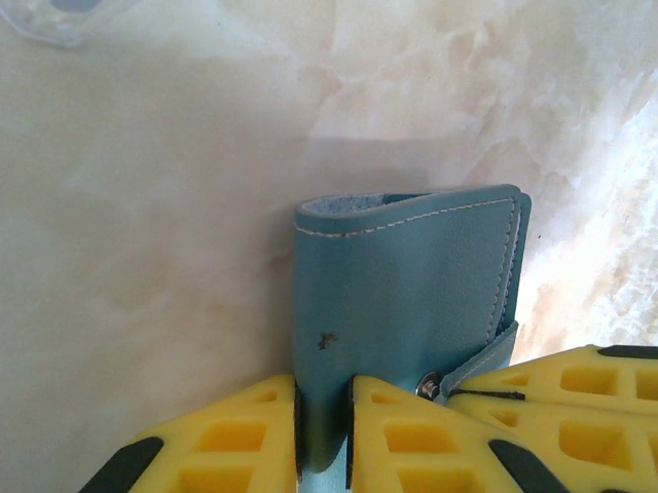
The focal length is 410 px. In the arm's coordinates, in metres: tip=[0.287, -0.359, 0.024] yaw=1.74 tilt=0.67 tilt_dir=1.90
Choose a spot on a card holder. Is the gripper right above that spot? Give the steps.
Card holder: pixel (411, 293)
Going straight down, the gripper lands at: (325, 397)
Error right in the image ≈ 0.019 m
Error up in the image ≈ 0.024 m
Image right, in the arm's axes = (cos(yaw), sin(yaw)) = (cos(1.74), sin(1.74)) = (-0.168, 0.986)
Image up, in the arm's axes = (-sin(yaw), cos(yaw)) = (-0.986, -0.168)
Move = error right * image right + error up * image up = 0.019 * (-0.168, 0.986) + 0.024 * (-0.986, -0.168) = (-0.027, 0.015) m
Target = tip + move = (0.287, -0.359) + (-0.027, 0.015) = (0.260, -0.344) m
Distance to move = sqrt((-0.027)^2 + 0.015^2) = 0.031 m
Lined up (within 0.02 m)? 0.031 >= 0.02, so no
